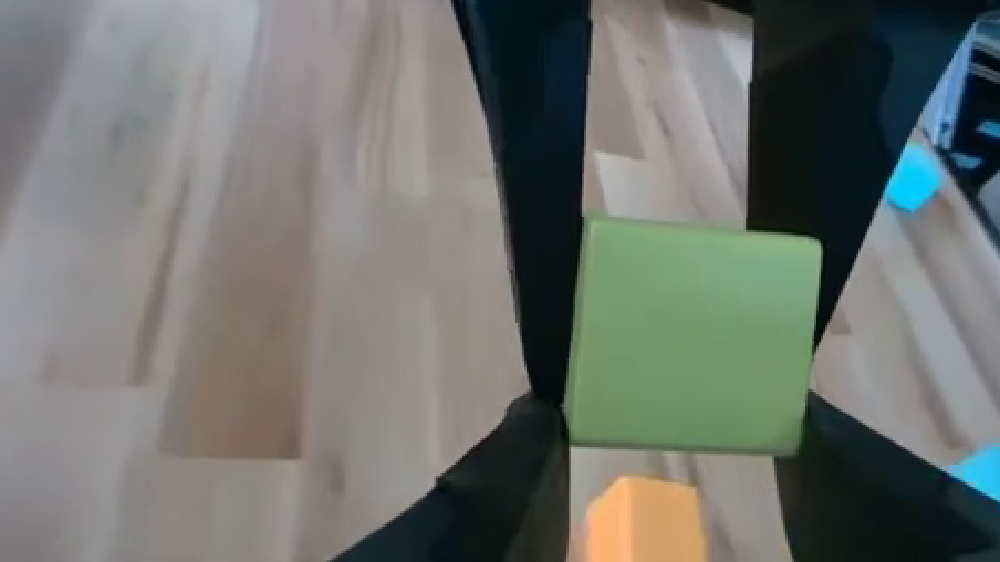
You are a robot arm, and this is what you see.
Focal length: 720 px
> Which way and how far, horizontally and vertically, to line the fingers up with the green cube @ column 695, row 332? Round it. Answer in a sentence.
The horizontal and vertical correction to target the green cube @ column 695, row 332 is 0.00m to the right and 0.02m up.
